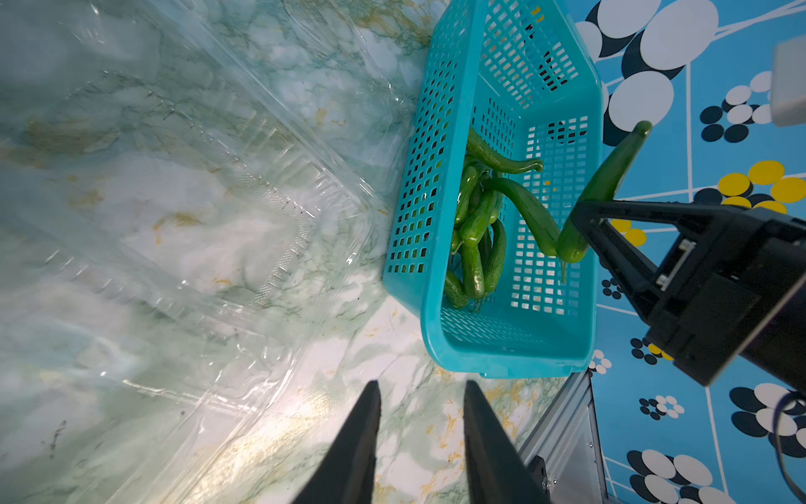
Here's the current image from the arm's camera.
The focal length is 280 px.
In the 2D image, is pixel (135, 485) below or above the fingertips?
In the 2D image, pixel (135, 485) is below the fingertips.

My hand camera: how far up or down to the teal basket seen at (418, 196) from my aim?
A correction of 0.015m up.

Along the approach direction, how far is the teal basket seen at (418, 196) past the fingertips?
Approx. 0.150m.

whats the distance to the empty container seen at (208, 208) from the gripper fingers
roughly 0.166m

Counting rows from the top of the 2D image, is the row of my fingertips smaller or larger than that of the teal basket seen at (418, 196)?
The row number is larger for the fingertips.

